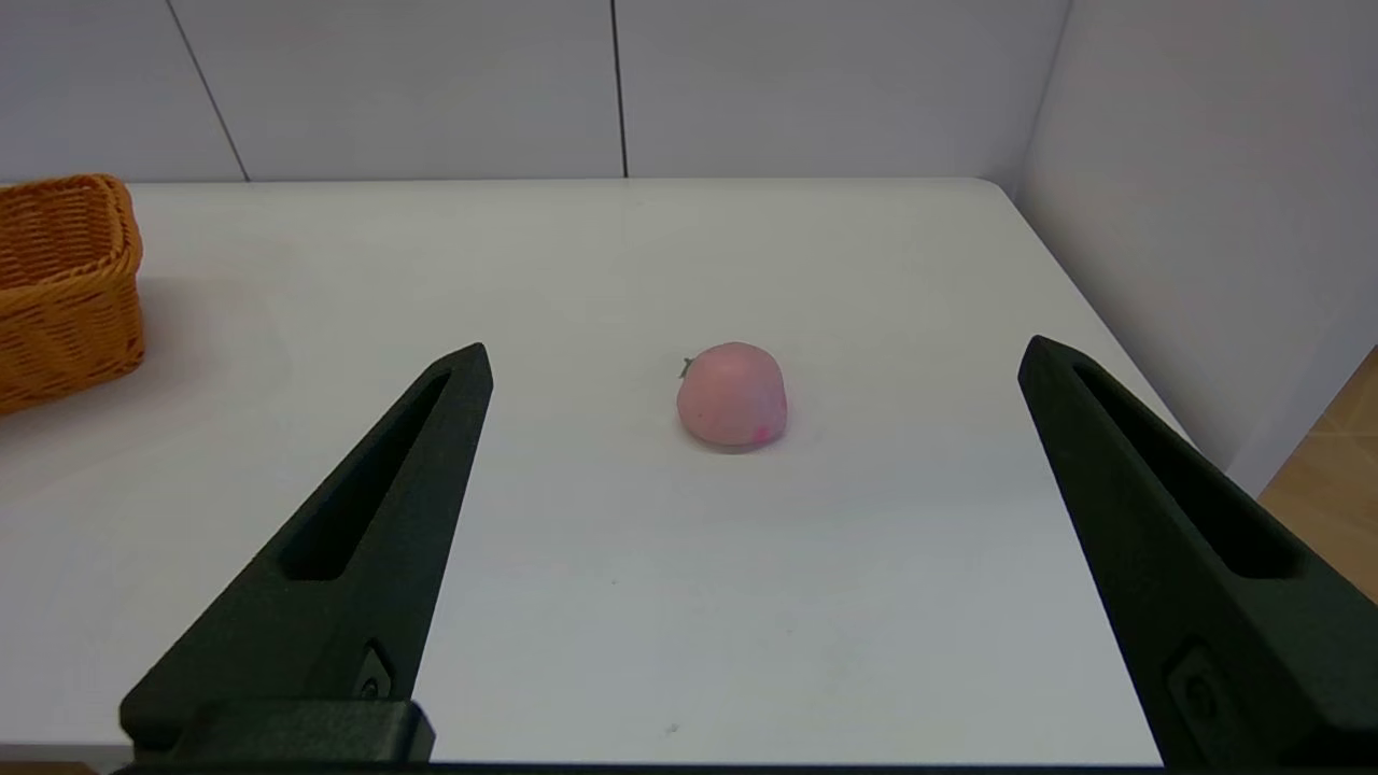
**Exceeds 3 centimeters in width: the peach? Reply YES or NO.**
YES

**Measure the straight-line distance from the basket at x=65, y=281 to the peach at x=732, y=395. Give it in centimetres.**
41.1

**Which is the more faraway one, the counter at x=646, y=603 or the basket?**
basket

